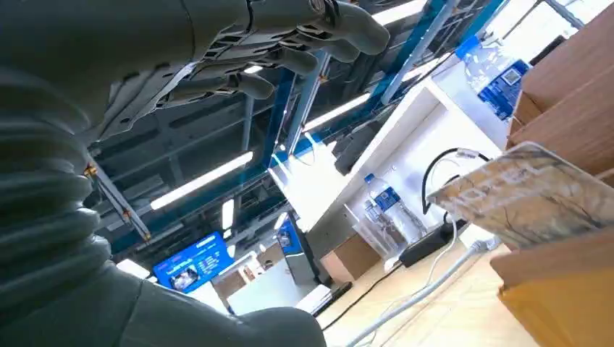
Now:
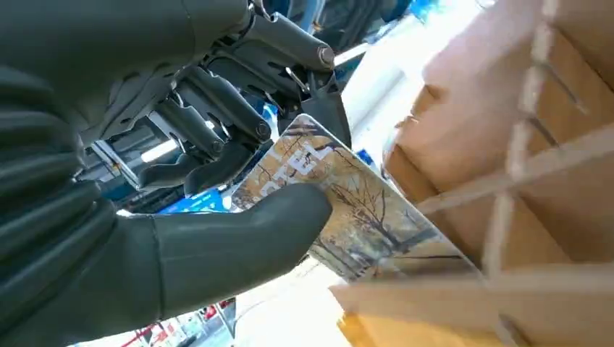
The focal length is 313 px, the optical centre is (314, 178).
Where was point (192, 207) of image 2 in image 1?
[197, 255]
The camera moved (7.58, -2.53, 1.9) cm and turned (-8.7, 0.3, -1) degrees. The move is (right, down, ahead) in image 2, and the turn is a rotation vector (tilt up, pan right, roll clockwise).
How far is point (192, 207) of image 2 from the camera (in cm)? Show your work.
Same point in image 1: (197, 255)
Lens distortion: small
Without the rotation = (197, 255) rotated by (8.7, -0.3, 1) degrees = (197, 204)
Disparity in x = 197 - 192 = 5 px, too small to triangulate
Depth by eye ≈ 512.0 cm
